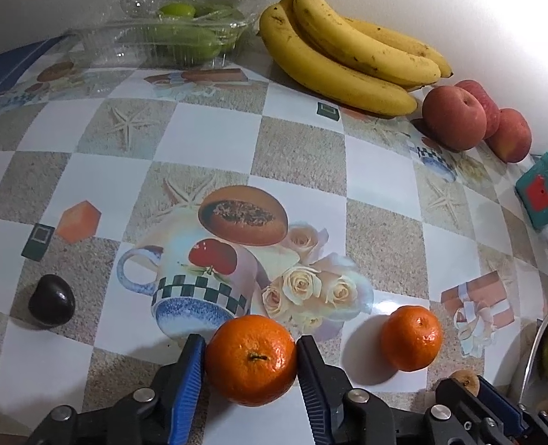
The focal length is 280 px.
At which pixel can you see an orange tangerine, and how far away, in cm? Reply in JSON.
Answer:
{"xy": [250, 359], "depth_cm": 9.6}

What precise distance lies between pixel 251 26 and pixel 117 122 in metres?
0.158

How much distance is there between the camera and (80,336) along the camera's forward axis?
0.116 metres

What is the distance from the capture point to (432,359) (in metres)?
0.124

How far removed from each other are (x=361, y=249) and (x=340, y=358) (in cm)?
6.9

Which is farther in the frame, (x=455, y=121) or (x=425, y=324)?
(x=455, y=121)

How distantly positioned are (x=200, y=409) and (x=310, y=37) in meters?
0.297

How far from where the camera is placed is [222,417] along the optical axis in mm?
113

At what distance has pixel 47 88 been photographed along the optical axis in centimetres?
20.3

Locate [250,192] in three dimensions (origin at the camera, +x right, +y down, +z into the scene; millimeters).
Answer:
(-14, -19, 177)

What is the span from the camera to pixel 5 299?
0.364ft

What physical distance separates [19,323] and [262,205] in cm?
16.9

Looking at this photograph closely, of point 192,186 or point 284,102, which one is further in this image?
point 284,102

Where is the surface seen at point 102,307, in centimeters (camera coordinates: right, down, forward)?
(-9.1, 4.3, 12.6)

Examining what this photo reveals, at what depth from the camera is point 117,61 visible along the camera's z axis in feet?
0.776

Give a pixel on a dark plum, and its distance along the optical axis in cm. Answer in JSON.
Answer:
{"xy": [52, 301], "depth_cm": 10.4}

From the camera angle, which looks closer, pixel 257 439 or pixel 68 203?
pixel 257 439

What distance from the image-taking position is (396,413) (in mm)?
67

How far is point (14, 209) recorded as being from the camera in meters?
0.139
